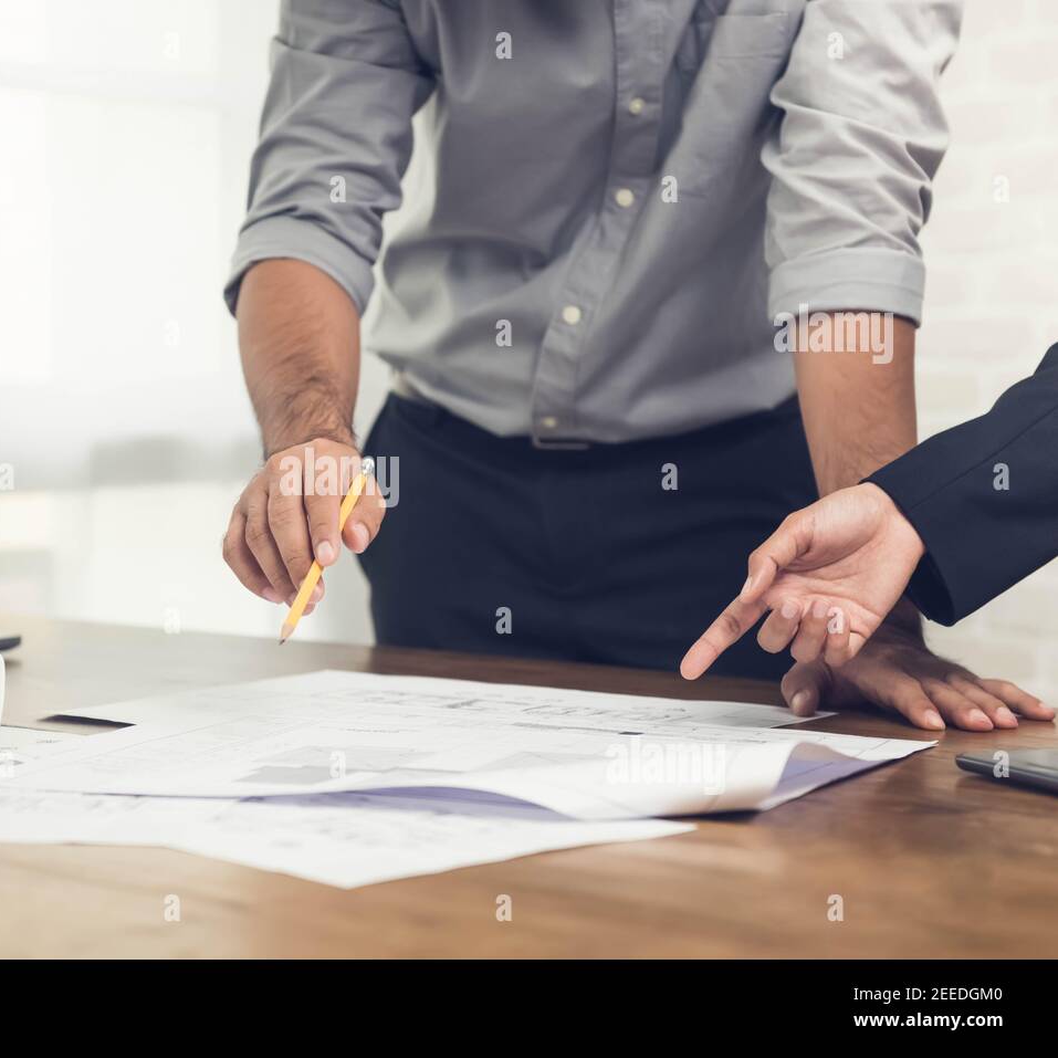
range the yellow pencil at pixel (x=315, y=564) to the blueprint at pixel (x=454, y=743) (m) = 0.23
